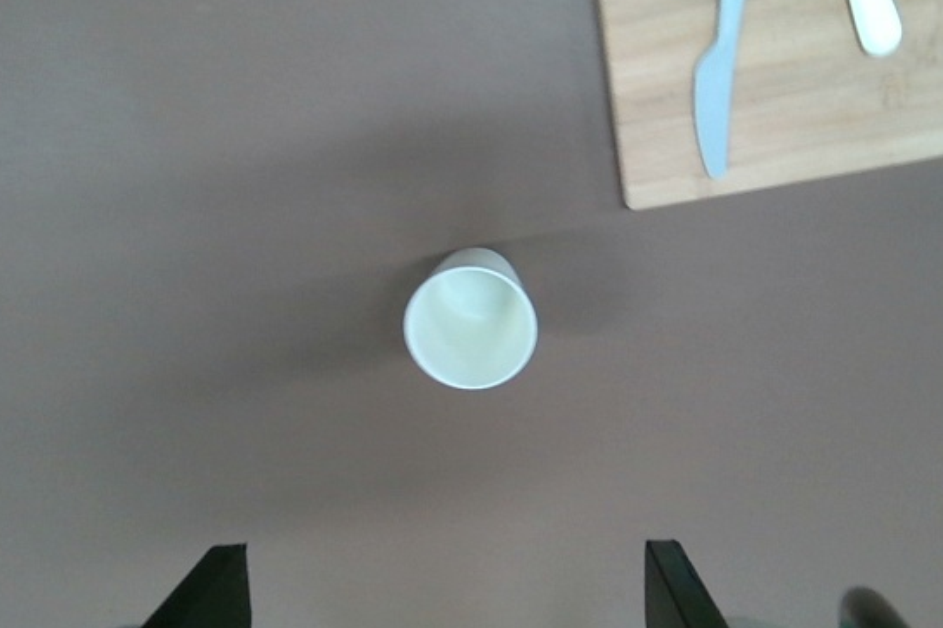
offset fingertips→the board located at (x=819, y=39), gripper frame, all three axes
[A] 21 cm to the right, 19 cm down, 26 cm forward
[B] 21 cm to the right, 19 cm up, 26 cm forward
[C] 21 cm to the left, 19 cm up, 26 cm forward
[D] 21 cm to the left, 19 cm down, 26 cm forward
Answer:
[B]
